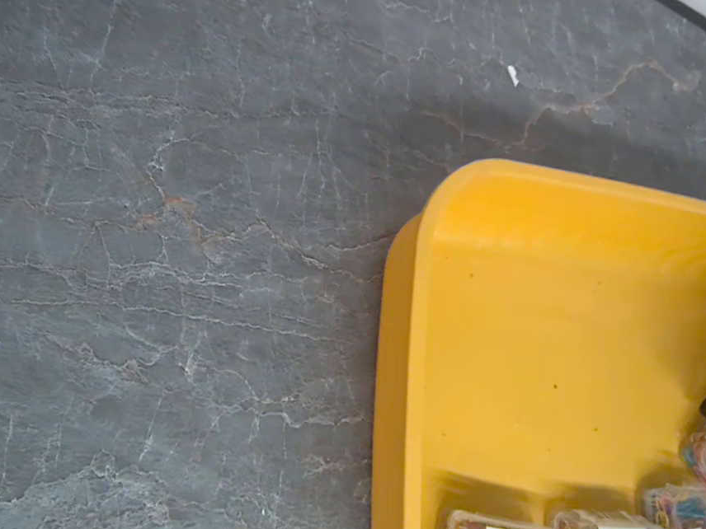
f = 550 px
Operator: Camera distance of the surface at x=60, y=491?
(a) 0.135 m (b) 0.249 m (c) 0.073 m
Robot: b
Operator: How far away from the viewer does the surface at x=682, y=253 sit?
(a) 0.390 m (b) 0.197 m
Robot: a
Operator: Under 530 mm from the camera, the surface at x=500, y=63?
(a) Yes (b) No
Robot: a
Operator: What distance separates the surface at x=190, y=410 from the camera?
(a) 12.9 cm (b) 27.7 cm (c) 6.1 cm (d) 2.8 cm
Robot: b
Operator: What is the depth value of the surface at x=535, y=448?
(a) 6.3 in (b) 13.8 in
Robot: b
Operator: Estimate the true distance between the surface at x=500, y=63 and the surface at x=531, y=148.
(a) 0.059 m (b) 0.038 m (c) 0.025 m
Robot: a
